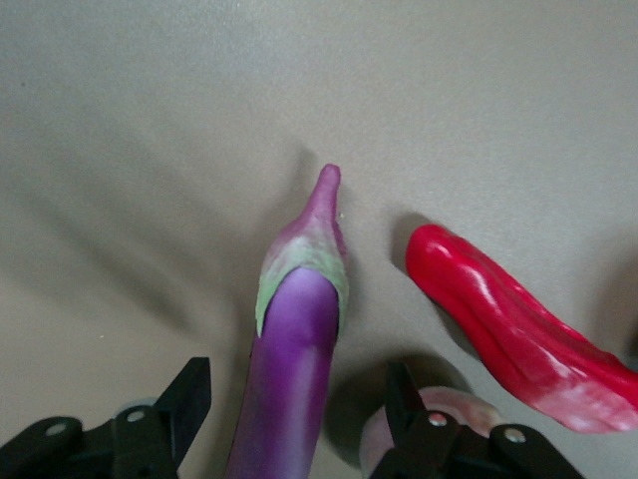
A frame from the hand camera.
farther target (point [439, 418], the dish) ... Not in this picture
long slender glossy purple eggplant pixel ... [288, 370]
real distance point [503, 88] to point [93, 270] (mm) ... 203
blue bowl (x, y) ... Not visible
